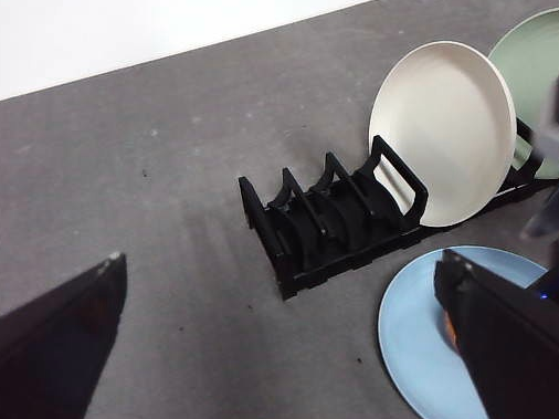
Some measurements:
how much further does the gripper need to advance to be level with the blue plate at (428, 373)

Around 25.3 cm forward.

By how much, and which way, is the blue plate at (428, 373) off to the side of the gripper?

That's 13.3 cm to the right.

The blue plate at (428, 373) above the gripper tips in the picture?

No.

